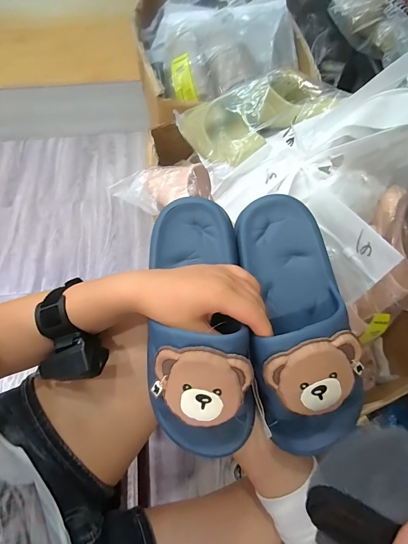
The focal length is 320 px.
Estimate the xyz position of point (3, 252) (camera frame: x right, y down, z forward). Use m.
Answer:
(-0.795, -0.079, 1.253)

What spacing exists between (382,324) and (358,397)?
201 millimetres

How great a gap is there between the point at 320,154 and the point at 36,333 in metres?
0.402

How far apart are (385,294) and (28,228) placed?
1.287 m

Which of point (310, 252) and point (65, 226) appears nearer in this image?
point (310, 252)

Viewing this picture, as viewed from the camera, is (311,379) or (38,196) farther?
(38,196)

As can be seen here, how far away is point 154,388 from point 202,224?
0.169m

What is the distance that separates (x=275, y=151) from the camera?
43.7cm

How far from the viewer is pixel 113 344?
36.1 cm

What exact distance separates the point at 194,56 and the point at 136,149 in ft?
2.640

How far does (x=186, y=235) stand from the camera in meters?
0.335

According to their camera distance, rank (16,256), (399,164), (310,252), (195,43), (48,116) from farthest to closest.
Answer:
(48,116) > (16,256) > (195,43) > (399,164) > (310,252)

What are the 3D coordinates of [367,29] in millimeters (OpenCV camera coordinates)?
(308, -457, 593)

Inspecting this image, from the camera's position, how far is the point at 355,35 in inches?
24.22

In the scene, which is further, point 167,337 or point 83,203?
point 83,203

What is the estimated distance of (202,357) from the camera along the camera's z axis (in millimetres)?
255

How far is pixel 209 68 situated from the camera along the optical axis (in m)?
0.714

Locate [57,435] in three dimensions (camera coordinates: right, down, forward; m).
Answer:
(-0.167, 0.186, 0.359)

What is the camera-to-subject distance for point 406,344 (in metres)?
0.588

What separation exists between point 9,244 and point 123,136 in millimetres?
705

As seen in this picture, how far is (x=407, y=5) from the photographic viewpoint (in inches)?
22.51

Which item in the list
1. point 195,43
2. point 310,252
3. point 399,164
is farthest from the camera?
point 195,43

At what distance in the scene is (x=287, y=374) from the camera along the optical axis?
26.4cm
